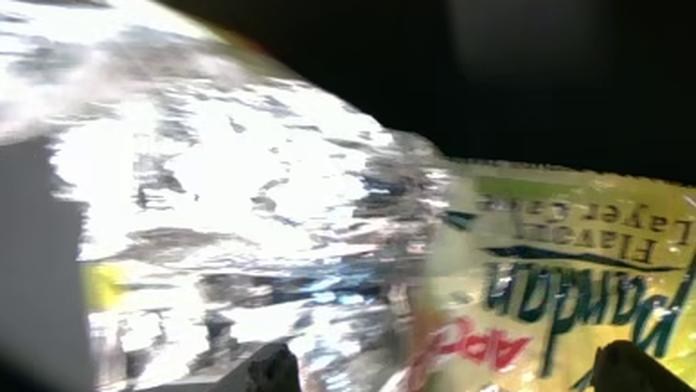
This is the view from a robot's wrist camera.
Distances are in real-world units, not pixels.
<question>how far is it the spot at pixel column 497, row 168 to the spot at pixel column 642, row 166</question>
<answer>2.7 cm</answer>
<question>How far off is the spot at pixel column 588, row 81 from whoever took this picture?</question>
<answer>9.8 cm</answer>
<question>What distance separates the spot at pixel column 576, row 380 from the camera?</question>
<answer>10.5 cm</answer>
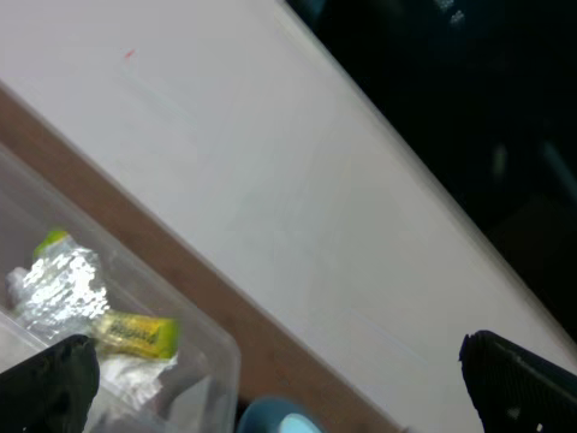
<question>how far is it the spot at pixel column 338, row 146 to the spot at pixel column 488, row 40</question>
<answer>28.4 cm</answer>
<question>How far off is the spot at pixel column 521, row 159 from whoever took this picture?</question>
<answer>67.6 cm</answer>
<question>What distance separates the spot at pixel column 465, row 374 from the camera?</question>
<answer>9.4 cm</answer>
